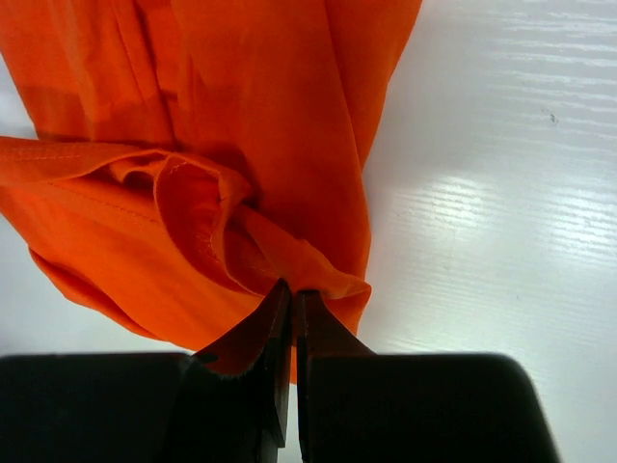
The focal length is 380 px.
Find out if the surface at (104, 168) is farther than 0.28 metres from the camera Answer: No.
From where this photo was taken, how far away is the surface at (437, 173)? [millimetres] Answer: 156 millimetres.
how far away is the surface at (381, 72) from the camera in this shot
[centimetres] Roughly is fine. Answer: 13 centimetres.
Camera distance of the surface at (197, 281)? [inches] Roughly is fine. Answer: 7 inches.
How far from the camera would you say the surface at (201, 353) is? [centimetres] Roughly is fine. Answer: 8 centimetres.
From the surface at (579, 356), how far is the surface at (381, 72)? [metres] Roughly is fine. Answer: 0.16 metres.
